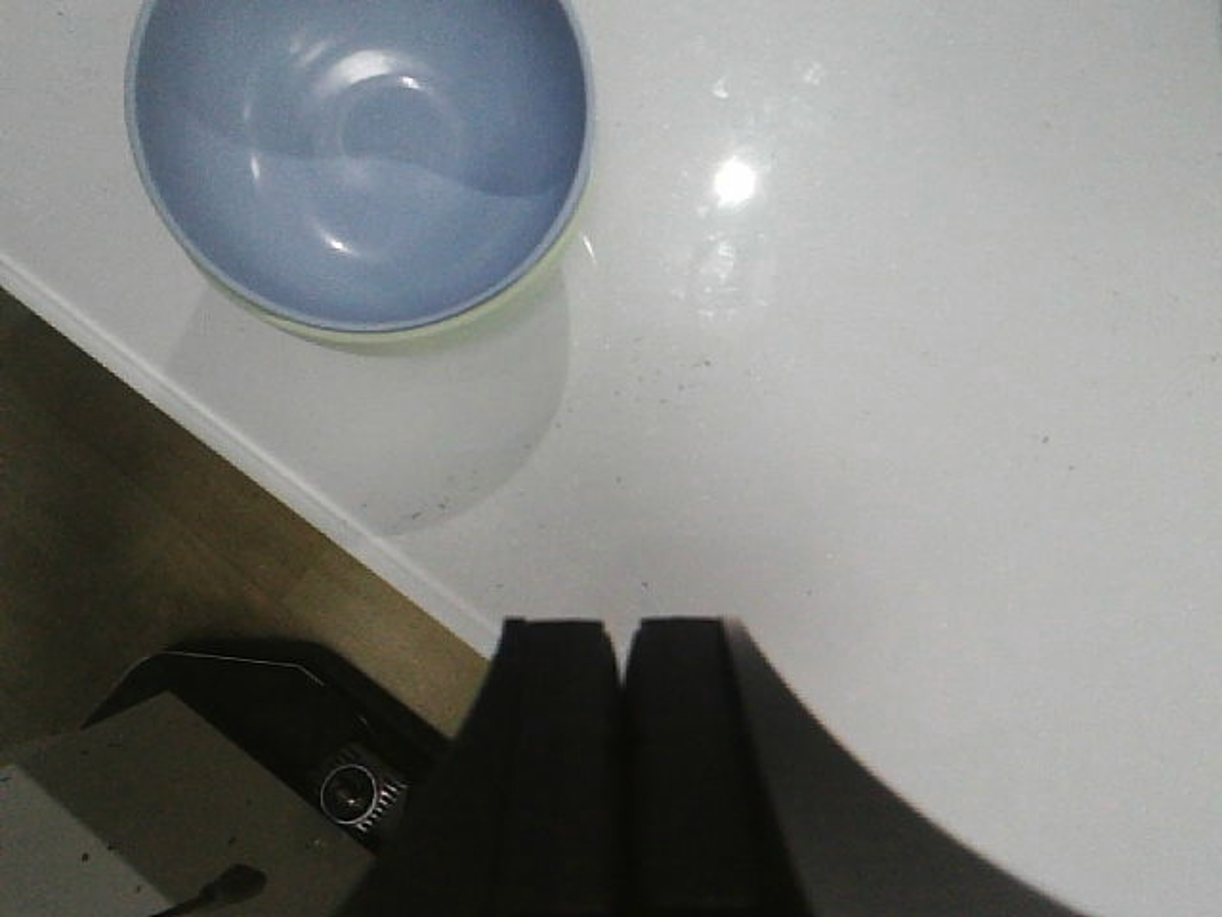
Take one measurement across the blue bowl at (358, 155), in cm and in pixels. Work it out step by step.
True size ≈ 12.7 cm
Opposite edges: (140, 169), (583, 169)
Apparent size = 583 - 140 = 443 px
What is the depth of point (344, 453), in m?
0.323
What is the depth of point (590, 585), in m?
0.310
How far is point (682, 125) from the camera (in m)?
0.364
